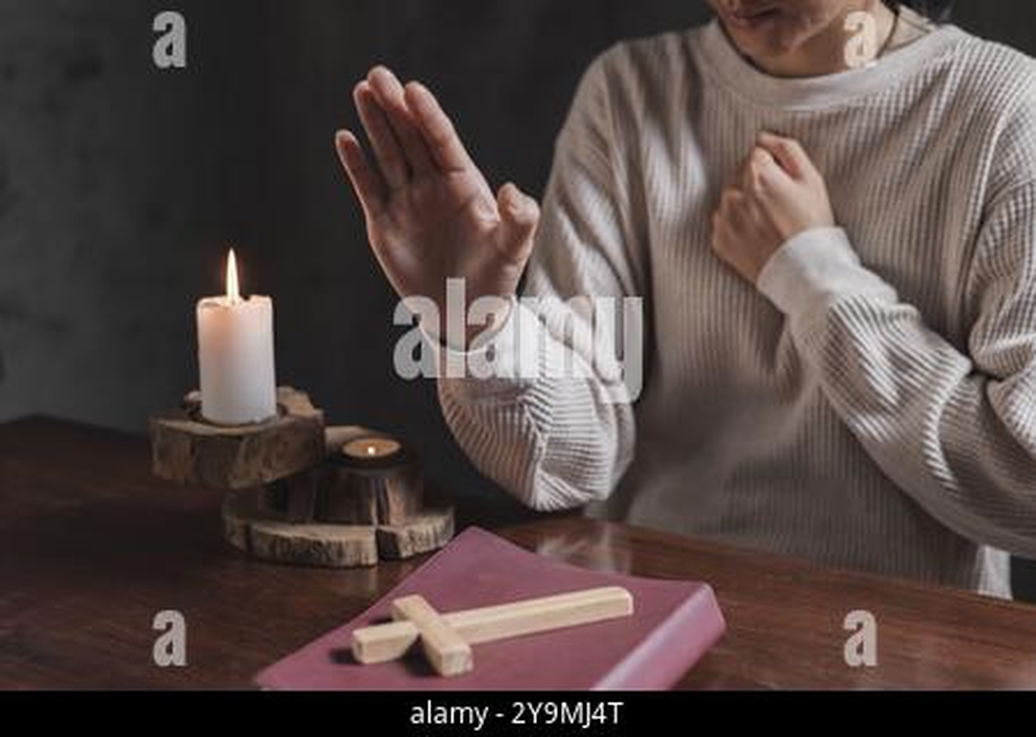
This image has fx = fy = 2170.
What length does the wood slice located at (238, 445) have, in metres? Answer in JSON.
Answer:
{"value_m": 0.11}
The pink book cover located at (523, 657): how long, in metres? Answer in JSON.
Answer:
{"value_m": 0.26}
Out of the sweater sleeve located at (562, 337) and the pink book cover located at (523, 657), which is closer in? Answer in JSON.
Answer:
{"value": "pink book cover"}
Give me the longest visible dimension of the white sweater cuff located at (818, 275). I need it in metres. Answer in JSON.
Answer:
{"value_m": 0.09}
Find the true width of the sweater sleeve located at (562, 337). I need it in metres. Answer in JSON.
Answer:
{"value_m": 0.14}
